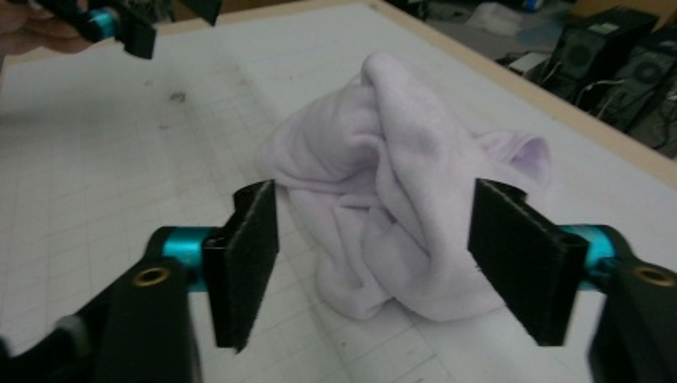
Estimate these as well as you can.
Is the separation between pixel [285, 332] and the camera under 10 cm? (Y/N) N
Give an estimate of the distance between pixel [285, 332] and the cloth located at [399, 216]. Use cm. 9.4 cm
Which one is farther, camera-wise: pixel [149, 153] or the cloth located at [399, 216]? pixel [149, 153]
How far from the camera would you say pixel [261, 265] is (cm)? 8.7 cm
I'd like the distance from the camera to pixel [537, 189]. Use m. 0.280 m
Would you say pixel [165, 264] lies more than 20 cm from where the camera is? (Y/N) N
